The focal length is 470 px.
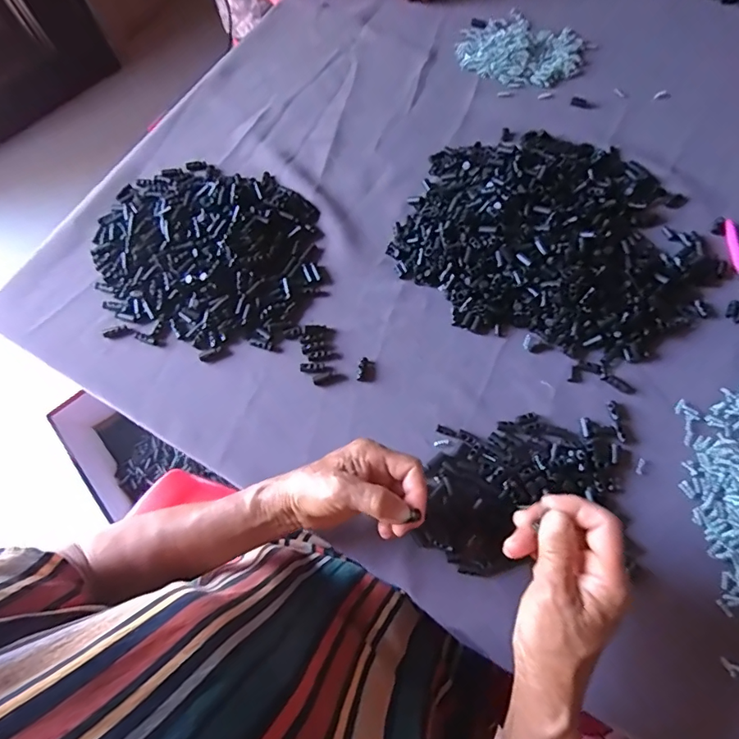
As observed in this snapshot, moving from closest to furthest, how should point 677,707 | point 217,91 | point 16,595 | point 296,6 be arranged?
point 16,595
point 677,707
point 217,91
point 296,6

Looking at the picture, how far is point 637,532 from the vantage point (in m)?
0.41

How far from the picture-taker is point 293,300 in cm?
49.7

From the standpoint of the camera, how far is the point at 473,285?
47.5 centimetres

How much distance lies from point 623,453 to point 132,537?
1.398 feet

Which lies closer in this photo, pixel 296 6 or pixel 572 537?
pixel 572 537

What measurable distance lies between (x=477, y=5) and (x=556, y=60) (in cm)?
15.4

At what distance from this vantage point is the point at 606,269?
1.527ft

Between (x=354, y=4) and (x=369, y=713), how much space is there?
0.85 meters

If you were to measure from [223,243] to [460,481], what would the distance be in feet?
1.15

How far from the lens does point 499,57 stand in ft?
2.02

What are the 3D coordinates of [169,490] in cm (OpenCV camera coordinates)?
(-20.8, 12.6, 48.2)

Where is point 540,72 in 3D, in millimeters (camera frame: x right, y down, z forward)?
(222, -385, 607)

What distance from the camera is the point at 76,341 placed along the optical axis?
505mm

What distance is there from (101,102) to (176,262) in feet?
4.69

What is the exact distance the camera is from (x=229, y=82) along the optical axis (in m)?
0.63

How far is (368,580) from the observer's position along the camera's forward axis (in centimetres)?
45.5

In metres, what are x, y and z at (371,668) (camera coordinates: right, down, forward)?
(0.002, 0.229, 0.357)

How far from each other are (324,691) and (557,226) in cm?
45.7

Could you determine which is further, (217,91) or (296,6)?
(296,6)

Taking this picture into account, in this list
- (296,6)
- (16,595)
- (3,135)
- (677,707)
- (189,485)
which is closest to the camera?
(16,595)

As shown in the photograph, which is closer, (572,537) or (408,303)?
(572,537)

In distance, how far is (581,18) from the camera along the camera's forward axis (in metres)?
0.66
